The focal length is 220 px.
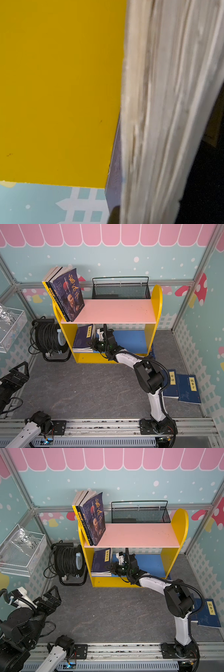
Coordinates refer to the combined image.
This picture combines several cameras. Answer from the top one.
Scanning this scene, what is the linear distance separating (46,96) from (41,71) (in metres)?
0.017

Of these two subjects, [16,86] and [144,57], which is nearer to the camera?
[144,57]

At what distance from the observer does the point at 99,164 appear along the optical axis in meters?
0.192

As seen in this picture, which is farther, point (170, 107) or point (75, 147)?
point (75, 147)

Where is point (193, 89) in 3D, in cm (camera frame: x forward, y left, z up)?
(6.0, -2.3, 0.6)

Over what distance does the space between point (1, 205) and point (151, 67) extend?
630mm

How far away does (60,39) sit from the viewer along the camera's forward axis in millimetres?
166

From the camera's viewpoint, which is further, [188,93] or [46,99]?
[46,99]

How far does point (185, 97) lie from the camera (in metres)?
0.060

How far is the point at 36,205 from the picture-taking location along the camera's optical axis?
606 millimetres

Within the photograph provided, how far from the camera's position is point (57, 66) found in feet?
0.554

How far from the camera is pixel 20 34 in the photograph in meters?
0.159

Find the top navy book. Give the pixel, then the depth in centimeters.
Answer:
(168,78), 6.1 centimeters

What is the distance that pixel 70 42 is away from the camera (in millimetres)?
168

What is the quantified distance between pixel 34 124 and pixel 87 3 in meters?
0.094

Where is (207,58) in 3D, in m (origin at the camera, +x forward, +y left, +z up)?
(0.059, -0.027, 0.014)

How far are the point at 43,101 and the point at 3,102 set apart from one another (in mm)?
26

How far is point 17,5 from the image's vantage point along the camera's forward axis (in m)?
0.155
